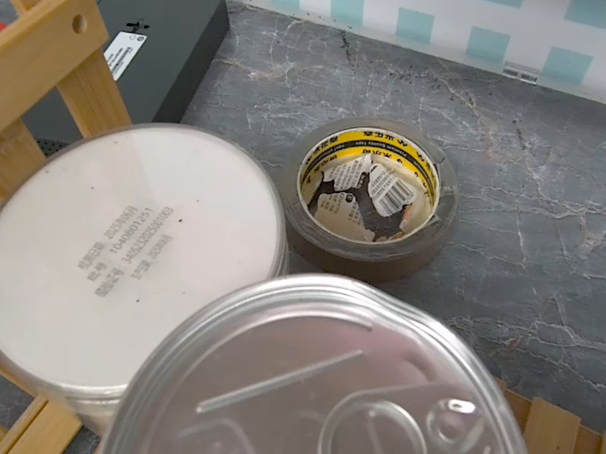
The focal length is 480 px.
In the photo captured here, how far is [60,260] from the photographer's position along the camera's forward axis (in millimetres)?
137

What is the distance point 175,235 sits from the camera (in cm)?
14.0

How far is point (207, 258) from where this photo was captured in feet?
0.44

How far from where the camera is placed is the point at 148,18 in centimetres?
36.6

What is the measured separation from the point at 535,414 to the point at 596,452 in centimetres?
2.8

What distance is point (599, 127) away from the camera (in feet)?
1.08

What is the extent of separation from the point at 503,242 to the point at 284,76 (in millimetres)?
192

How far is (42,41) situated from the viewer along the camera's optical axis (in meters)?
0.16

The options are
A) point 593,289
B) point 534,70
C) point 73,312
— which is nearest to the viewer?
point 73,312

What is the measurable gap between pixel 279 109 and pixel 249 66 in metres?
0.05

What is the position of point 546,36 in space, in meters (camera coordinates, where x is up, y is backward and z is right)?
(0.133, -0.371, 0.184)

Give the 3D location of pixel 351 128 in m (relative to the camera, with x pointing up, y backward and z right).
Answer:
(0.057, -0.308, 0.030)

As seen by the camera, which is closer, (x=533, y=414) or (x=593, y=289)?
(x=533, y=414)

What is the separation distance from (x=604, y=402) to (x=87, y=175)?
9.53 inches

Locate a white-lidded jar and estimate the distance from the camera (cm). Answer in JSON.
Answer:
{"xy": [126, 259], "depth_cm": 13.6}

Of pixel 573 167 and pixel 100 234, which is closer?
pixel 100 234

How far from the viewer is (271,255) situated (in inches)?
5.33

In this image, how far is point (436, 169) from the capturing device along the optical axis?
0.928 feet
